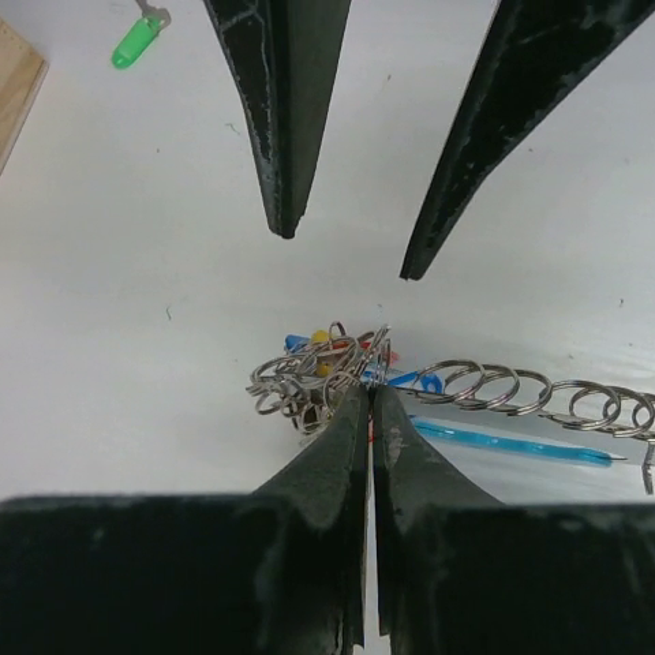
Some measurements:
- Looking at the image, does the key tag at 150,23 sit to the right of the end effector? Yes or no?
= No.
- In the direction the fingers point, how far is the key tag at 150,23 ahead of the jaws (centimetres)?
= 36.3
